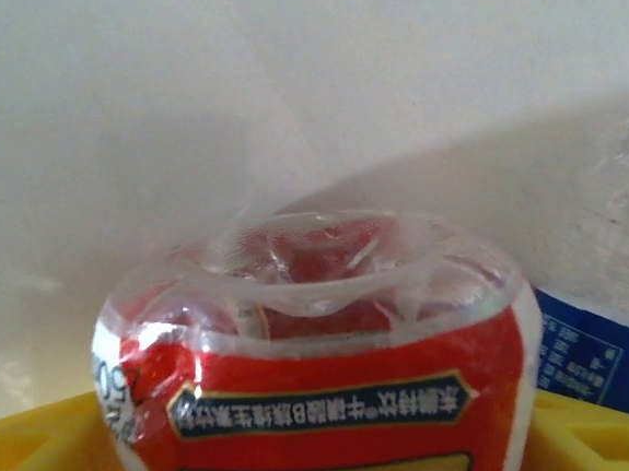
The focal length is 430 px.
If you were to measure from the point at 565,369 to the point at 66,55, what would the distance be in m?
0.119

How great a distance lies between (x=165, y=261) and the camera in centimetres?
9.2

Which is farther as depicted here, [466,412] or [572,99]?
[572,99]

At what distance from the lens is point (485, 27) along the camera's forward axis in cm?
10.7

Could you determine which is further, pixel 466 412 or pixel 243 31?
pixel 243 31

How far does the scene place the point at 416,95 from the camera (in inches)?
4.11

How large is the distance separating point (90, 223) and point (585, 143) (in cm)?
13.0

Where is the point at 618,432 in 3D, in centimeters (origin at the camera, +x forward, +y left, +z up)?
(6.9, -4.9, -3.2)

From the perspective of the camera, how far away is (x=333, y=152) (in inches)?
3.96

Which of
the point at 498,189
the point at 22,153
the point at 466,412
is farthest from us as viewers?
the point at 498,189

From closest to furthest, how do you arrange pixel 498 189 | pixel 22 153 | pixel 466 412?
pixel 466 412 < pixel 22 153 < pixel 498 189

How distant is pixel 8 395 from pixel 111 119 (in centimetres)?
6.2

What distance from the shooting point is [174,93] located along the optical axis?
0.290 feet

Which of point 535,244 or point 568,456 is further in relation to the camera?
point 535,244

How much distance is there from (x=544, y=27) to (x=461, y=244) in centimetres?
6.0

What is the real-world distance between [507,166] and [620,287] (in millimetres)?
60

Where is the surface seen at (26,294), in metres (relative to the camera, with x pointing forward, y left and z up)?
(0.086, 0.059, -0.012)

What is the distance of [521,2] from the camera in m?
0.109

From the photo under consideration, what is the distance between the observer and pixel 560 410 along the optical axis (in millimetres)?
75

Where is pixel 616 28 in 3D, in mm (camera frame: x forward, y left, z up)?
(119, -82, 56)

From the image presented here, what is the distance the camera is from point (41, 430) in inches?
2.75

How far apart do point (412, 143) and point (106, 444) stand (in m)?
0.090

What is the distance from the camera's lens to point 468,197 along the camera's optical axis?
11.4 centimetres
